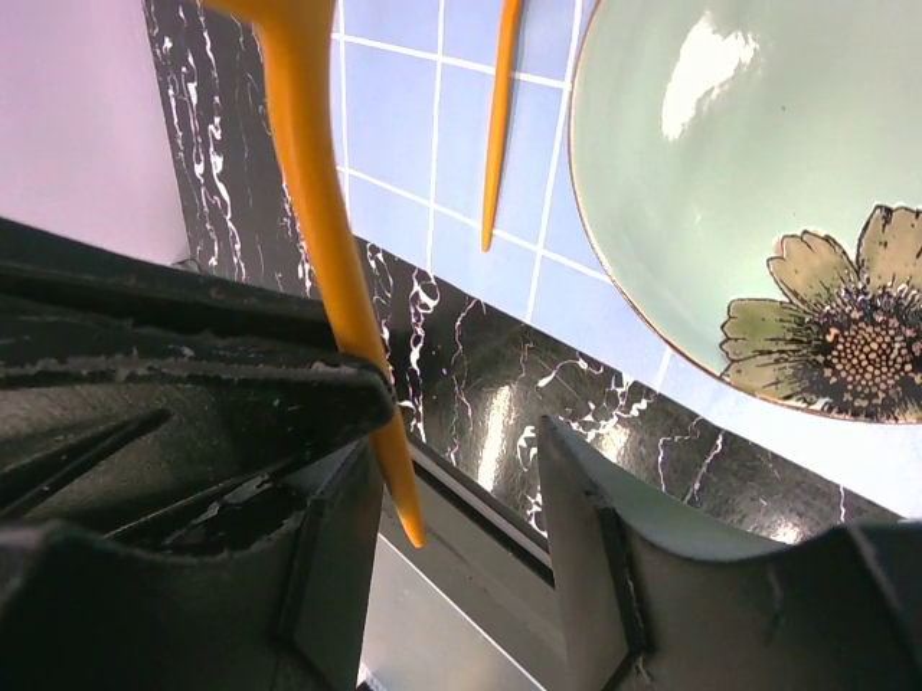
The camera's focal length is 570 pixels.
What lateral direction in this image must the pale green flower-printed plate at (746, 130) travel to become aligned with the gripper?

Left.

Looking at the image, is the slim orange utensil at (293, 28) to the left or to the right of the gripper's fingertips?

Left.

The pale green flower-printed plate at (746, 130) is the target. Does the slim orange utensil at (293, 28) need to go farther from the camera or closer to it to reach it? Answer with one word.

Farther.

